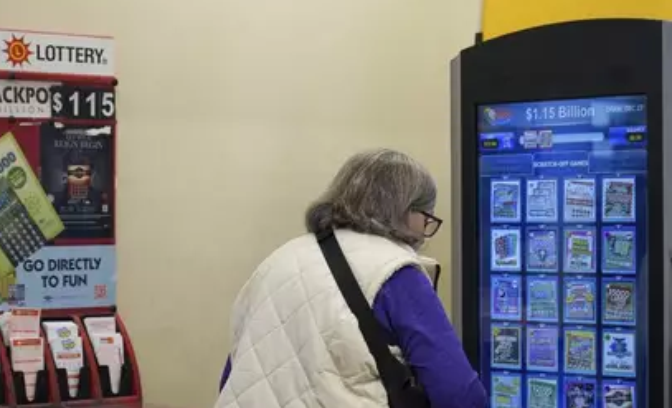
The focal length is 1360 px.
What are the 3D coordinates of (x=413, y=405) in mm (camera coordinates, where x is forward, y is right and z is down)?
(3104, 177, 460)

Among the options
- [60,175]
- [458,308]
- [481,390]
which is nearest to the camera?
[481,390]

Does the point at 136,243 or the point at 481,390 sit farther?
the point at 136,243

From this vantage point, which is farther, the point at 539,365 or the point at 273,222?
the point at 273,222

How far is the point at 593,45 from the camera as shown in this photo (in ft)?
11.2

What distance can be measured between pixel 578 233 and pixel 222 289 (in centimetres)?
172

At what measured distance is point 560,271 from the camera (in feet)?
11.6

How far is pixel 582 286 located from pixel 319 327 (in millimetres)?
767

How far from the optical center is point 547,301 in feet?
11.7

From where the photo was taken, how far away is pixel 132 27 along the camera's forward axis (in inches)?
184

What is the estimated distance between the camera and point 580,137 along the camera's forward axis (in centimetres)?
349

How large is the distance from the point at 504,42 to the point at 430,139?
170cm

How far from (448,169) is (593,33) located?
1.94 metres

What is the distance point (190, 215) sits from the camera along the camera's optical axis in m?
4.79

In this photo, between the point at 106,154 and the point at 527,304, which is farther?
the point at 106,154

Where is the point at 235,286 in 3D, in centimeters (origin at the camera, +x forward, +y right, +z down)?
(488, -36, 30)

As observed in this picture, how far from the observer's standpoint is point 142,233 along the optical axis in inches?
184

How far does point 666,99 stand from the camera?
3.29m

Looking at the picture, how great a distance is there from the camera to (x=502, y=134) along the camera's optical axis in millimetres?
3646

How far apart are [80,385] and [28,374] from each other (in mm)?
173

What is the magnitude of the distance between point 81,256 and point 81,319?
0.68ft

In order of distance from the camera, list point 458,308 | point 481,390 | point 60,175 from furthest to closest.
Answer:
1. point 60,175
2. point 458,308
3. point 481,390

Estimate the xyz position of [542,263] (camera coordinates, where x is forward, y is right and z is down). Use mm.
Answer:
(3573, 545, 157)
